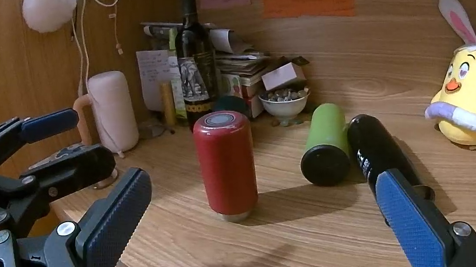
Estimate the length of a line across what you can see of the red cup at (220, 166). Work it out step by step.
Physical size ~ 5.8 cm
Endpoints: (200, 170), (253, 162)
Size in the image = sqrt((253 - 200)**2 + (170 - 162)**2) = 54 px
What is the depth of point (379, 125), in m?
0.379
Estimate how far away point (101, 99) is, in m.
0.433
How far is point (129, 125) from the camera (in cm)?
48.3
